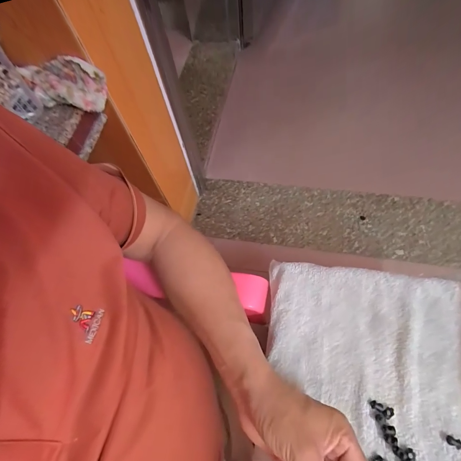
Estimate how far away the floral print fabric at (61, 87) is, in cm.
42.2
